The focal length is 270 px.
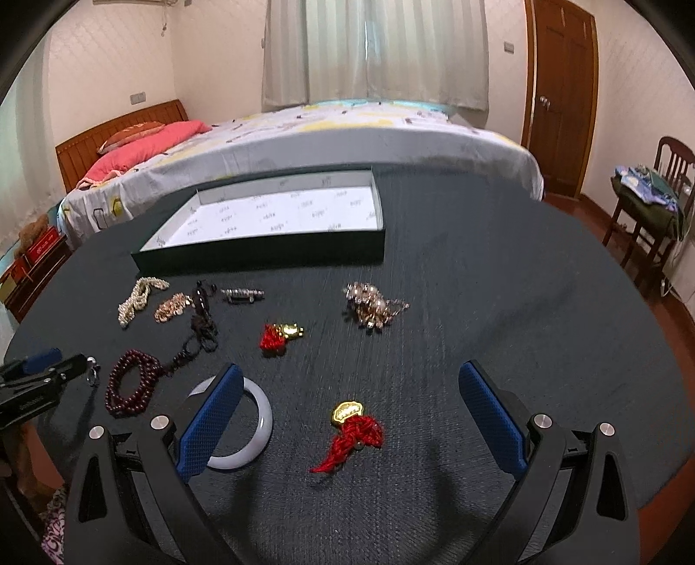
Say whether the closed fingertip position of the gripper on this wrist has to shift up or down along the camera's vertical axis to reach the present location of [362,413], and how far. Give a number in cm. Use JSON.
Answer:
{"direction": "down", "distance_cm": 3.9}

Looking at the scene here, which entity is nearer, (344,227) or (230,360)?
(230,360)

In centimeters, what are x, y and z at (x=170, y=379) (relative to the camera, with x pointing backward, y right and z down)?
(-17.4, -14.8, 7.2)

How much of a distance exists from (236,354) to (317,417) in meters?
0.084

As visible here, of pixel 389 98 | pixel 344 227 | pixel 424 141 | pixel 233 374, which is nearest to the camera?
pixel 233 374

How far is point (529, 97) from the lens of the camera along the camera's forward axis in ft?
4.279

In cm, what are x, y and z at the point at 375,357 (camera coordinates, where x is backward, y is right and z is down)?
(-18.7, 1.8, 4.7)

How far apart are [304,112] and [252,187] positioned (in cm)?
112.1

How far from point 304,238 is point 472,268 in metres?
0.173

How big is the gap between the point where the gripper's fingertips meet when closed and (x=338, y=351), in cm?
6.5

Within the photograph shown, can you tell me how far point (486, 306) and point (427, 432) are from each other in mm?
127

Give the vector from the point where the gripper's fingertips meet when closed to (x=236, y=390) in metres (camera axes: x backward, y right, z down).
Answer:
(0.028, -0.050, 0.006)

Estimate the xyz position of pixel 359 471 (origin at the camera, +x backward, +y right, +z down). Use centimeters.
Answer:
(-12.8, 0.5, 10.4)

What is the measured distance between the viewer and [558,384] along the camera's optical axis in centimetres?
15.0

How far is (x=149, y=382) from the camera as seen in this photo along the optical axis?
163 mm

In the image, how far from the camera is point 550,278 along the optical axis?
0.237 metres

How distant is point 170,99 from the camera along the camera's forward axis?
145.2 centimetres

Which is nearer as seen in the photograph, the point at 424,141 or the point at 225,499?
the point at 225,499

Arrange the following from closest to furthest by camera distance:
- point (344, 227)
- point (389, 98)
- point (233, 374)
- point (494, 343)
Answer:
point (233, 374)
point (494, 343)
point (344, 227)
point (389, 98)

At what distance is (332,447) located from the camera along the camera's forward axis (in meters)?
0.132

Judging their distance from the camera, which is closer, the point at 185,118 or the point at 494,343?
the point at 494,343

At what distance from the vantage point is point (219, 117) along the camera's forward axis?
5.570 feet

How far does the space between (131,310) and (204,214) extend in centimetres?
23.1

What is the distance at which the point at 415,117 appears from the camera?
78.7cm

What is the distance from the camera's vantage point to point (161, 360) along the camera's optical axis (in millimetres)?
187

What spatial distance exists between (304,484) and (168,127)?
190.0 cm

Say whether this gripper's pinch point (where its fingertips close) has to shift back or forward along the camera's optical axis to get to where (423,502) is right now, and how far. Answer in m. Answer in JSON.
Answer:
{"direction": "back", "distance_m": 0.019}
